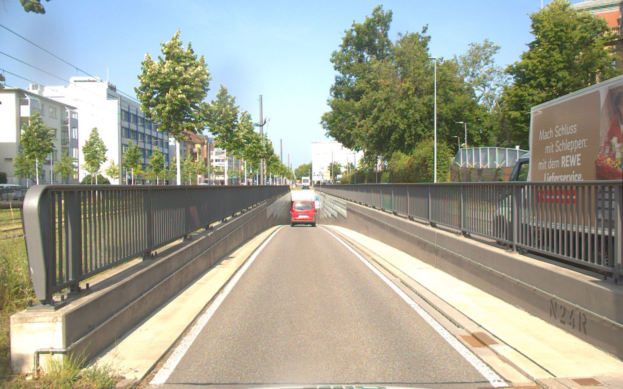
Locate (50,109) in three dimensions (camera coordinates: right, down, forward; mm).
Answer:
(-39053, -11424, 76968)

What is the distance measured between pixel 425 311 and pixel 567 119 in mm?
4406

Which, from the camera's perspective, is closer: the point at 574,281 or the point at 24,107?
the point at 574,281

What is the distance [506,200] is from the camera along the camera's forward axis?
8.07 metres

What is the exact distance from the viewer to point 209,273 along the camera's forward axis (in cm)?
1007

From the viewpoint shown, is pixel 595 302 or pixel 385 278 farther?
pixel 385 278

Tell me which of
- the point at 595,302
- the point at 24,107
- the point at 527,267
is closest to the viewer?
the point at 595,302

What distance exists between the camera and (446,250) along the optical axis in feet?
34.9

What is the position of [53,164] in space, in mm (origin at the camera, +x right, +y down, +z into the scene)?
(-38789, -3814, 77195)

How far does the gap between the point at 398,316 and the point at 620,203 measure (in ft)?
9.36

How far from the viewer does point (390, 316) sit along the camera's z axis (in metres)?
6.72

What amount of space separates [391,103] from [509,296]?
188 ft

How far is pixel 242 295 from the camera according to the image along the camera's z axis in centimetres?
810

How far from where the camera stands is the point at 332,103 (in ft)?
238

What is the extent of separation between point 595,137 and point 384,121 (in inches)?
1952

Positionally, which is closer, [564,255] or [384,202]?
[564,255]

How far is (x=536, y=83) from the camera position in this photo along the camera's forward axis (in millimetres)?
43748

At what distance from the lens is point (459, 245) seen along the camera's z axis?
980 cm

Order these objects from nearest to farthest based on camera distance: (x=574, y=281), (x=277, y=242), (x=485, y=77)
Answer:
(x=574, y=281), (x=277, y=242), (x=485, y=77)

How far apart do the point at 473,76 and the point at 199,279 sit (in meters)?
53.3

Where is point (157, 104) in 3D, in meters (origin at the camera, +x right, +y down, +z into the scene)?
(-4.64, -2.43, 15.29)

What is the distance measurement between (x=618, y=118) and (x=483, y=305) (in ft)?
10.9

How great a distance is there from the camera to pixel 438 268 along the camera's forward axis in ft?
36.0
